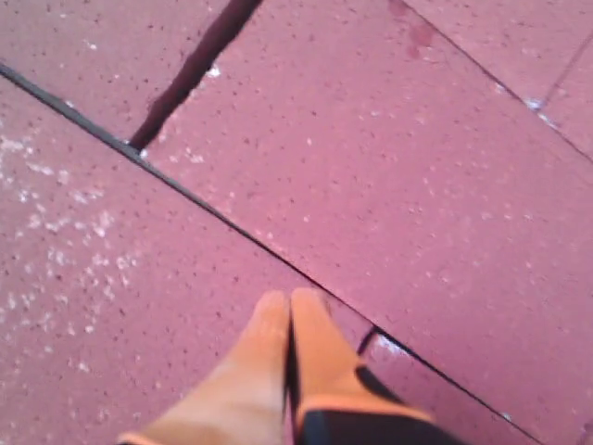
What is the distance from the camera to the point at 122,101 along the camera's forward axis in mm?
181

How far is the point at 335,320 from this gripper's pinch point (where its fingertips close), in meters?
0.08

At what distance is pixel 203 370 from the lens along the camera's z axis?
0.19 m

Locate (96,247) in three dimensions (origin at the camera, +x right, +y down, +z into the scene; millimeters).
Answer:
(-78, 17, 180)

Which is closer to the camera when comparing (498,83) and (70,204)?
(70,204)

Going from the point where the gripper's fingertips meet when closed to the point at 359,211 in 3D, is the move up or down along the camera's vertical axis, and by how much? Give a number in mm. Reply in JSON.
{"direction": "up", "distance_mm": 28}

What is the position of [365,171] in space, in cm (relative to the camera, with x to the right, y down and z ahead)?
(3.0, -1.4, 19.7)

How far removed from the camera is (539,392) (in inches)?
8.23

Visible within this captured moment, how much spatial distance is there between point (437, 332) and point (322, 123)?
0.10 m

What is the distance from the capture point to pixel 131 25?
0.18m

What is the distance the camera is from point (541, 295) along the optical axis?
210 mm

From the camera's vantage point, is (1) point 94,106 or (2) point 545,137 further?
(2) point 545,137

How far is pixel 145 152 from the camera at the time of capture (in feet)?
0.60

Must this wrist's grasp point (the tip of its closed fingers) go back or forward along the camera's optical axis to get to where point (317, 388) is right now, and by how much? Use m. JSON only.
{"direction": "back", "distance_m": 0.047}

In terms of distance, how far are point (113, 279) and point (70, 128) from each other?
0.06 metres

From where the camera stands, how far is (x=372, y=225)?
0.647ft

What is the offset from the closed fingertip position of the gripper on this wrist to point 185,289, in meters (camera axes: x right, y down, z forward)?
(-0.044, 0.003, 0.065)

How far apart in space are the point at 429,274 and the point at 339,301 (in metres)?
0.04

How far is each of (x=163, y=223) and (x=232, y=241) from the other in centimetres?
2.8

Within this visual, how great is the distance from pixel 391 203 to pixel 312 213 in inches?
1.38

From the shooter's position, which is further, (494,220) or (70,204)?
(494,220)

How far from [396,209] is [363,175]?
21 millimetres

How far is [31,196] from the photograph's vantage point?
0.18 m

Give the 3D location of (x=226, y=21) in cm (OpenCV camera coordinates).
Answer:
(-2.8, -7.4, 18.8)

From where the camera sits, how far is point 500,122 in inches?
8.15
